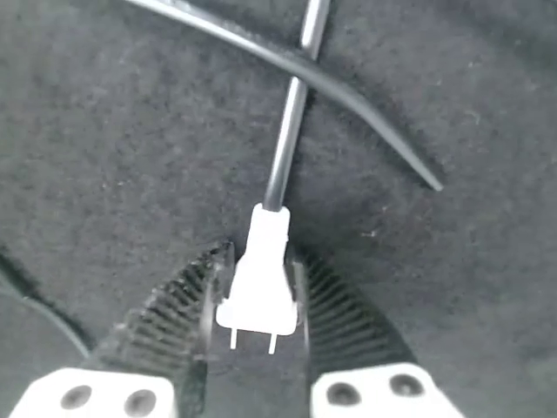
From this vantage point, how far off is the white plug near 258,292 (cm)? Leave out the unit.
11.1
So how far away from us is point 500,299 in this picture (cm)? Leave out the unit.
11.8
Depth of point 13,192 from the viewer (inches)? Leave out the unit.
4.1
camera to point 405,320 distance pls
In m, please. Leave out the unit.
0.124
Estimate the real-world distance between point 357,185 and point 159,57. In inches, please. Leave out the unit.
2.2
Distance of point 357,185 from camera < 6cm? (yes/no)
no
